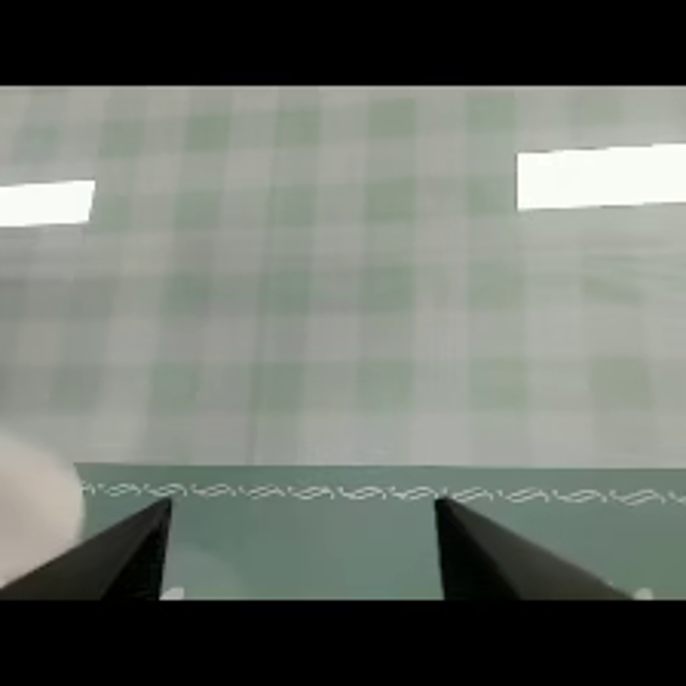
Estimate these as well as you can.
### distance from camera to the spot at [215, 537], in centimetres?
I'd estimate 48.2 cm.

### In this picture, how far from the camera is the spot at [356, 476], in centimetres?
Depth: 47.9 cm.

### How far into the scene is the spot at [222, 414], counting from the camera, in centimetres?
51.3 cm.

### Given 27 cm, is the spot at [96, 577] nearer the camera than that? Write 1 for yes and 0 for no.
1

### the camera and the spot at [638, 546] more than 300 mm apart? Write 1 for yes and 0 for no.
1

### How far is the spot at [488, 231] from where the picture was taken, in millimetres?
Looks like 529 mm.

